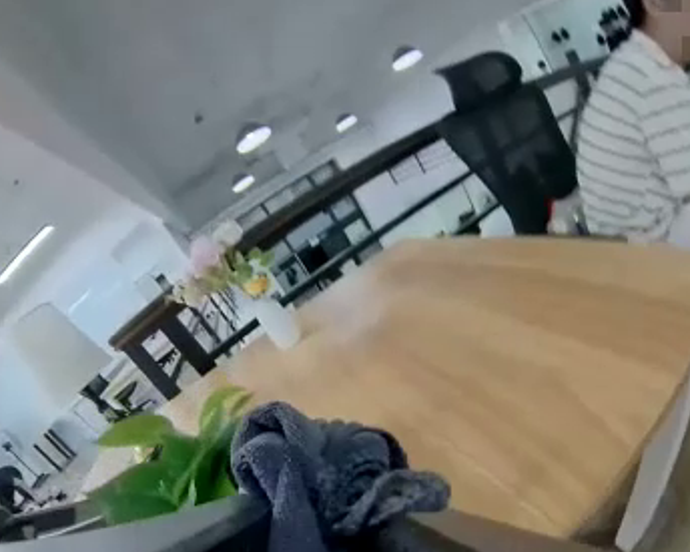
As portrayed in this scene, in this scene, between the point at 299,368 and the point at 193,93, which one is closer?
the point at 299,368

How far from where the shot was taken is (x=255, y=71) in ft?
13.355

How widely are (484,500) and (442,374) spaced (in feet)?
0.510

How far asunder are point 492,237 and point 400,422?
44.3 centimetres

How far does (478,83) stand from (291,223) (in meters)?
0.754

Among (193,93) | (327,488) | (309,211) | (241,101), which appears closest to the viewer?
(327,488)

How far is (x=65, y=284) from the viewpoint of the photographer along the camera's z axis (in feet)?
11.897

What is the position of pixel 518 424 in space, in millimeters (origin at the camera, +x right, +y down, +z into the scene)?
(146, 115, 213)

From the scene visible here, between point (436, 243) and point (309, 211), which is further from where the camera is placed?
point (309, 211)

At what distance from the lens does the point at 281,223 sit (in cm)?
91.2

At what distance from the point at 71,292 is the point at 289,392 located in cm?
521.4

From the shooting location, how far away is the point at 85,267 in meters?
3.787

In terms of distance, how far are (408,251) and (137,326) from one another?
2.553ft

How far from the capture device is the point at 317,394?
408 mm

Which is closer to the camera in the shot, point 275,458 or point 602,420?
point 275,458

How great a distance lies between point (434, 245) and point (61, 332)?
784 mm

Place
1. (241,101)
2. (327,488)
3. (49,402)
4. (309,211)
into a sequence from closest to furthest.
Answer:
(327,488), (49,402), (309,211), (241,101)

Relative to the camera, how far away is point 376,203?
24.408 ft

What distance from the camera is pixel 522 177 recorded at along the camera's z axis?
0.939m

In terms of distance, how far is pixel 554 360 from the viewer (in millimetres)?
251

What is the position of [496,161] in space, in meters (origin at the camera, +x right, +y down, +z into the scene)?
(0.485, -0.381, 0.942)

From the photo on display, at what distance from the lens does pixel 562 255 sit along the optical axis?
0.398m

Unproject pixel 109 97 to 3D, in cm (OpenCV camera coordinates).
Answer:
(-245.6, -207.0, 264.5)
